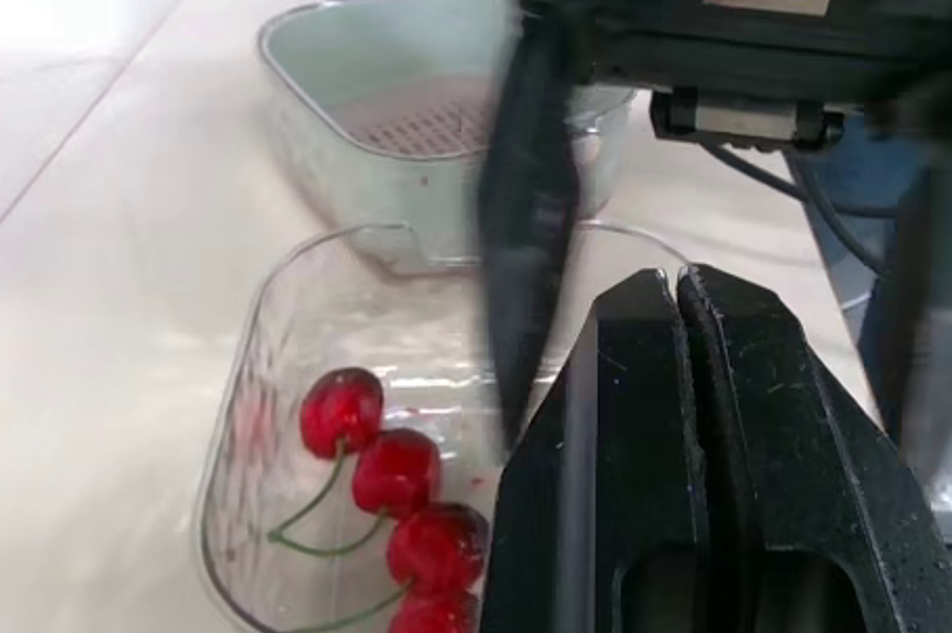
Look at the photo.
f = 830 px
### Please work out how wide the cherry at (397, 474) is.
roughly 2.7 cm

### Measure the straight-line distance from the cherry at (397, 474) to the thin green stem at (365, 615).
roughly 4.3 cm

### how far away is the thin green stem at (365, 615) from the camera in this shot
roughly 24.3 cm

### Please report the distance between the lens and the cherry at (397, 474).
roughly 26.8 cm

